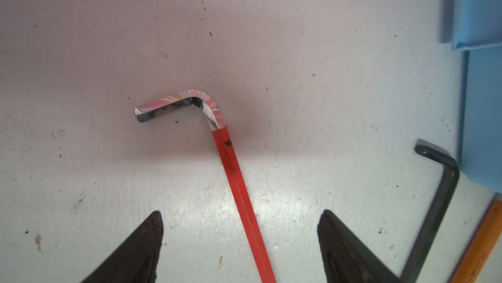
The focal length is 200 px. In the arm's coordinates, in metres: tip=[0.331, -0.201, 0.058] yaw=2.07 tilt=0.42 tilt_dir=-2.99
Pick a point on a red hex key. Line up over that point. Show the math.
Red hex key: at (240, 198)
Where the gripper would land: (228, 187)
Gap right in the picture ~ 0.008 m
Gap up in the picture ~ -0.008 m
Picture right, in the arm's axes = (cos(yaw), sin(yaw)) = (cos(2.07), sin(2.07)) = (-0.479, 0.878)
Picture up, in the arm's axes = (-sin(yaw), cos(yaw)) = (-0.878, -0.479)
Move = gap right * picture right + gap up * picture up = 0.008 * (-0.479, 0.878) + (-0.008) * (-0.878, -0.479) = (0.003, 0.011) m
Goal = tip + move = (0.331, -0.201) + (0.003, 0.011) = (0.334, -0.190) m
Distance to move = sqrt(0.003**2 + 0.011**2) = 0.011 m
Already lined up (within 0.02 m)? 0.011 < 0.02, so yes
